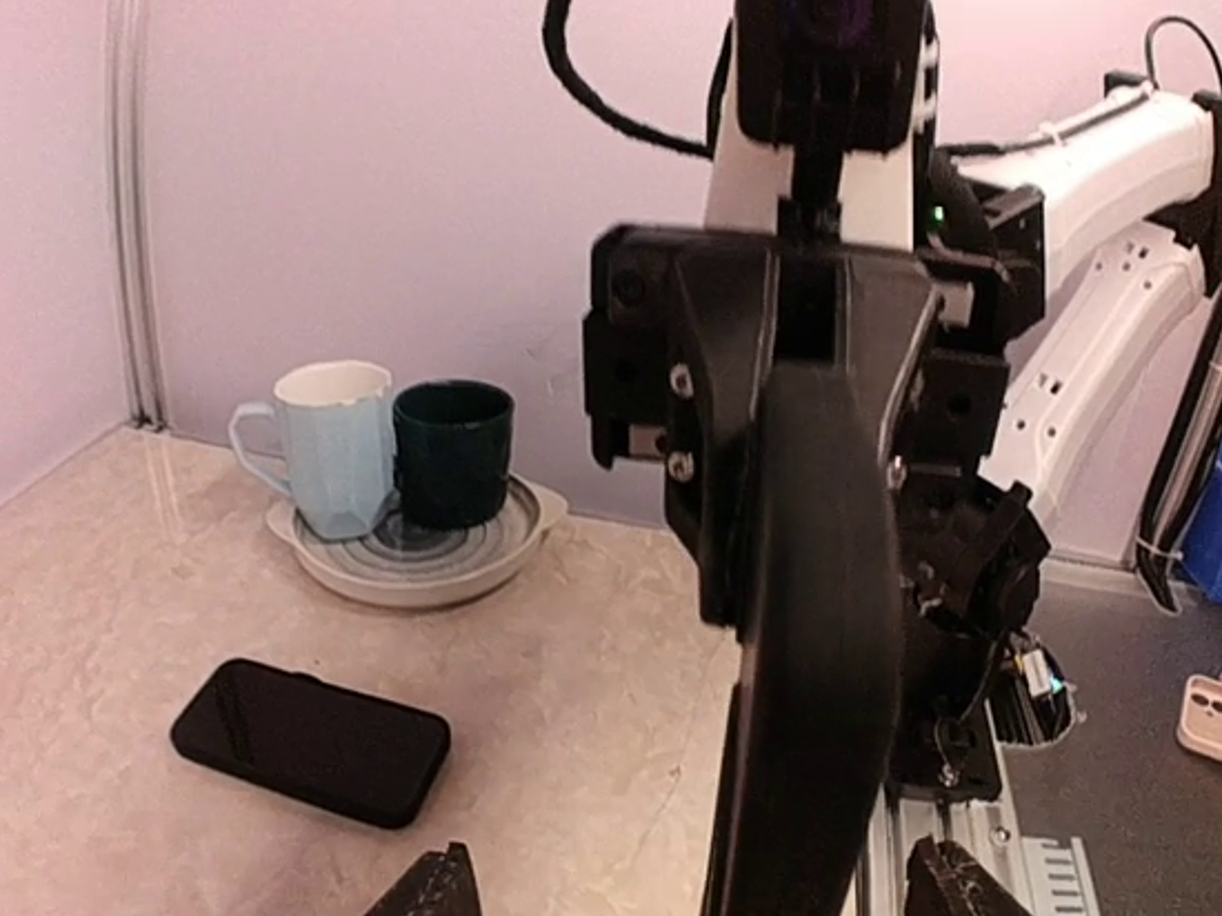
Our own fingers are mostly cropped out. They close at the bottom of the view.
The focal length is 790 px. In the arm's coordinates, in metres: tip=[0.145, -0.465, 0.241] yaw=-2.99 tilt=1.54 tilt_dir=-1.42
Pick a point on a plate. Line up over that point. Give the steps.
Plate: at (423, 585)
Where the gripper would land: (689, 887)
Error right in the image ≈ -0.142 m
Error up in the image ≈ 0.340 m
Image right, in the arm's axes = (cos(yaw), sin(yaw)) = (cos(-2.99), sin(-2.99)) = (-0.989, -0.151)
Image up, in the arm's axes = (-sin(yaw), cos(yaw)) = (0.151, -0.989)
Move = error right × image right + error up × image up = -0.142 × (-0.989, -0.151) + 0.340 × (0.151, -0.989) = (0.192, -0.315) m
Target = tip + move = (0.145, -0.465) + (0.192, -0.315) = (0.337, -0.780) m
Length of the move = √(0.192² + (-0.315)²) = 0.369 m
Lined up already (within 0.02 m)? 0.369 ≥ 0.02, so no
